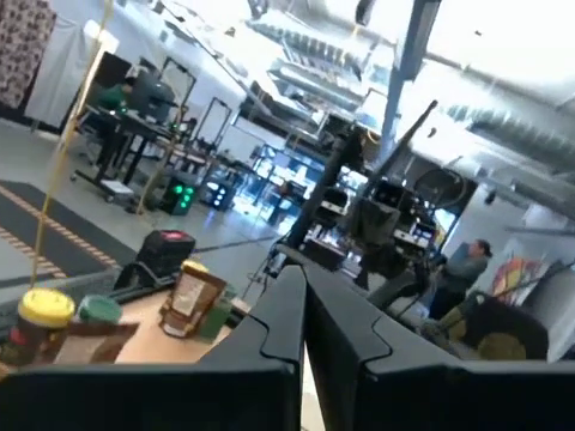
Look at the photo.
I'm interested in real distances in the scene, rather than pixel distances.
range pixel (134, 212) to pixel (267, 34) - 2.50 meters.
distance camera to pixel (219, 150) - 4.83 meters.
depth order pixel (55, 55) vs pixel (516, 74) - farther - Pixel (55, 55).
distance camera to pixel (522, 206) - 4.58 meters.
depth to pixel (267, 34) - 4.42 meters.
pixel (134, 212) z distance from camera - 4.01 meters.
